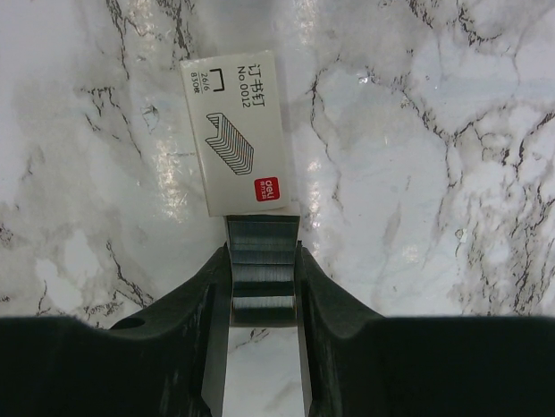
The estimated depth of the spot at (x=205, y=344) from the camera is 8.3 centimeters.
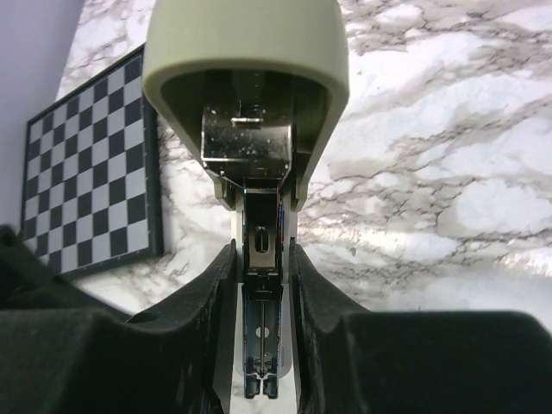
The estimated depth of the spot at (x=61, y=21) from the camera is 64.4 centimeters.
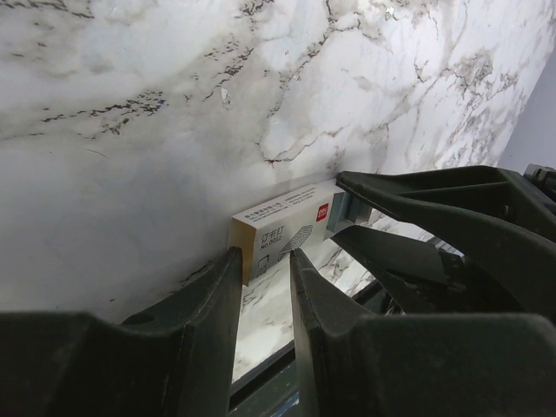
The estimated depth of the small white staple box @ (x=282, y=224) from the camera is 14.6 centimeters.
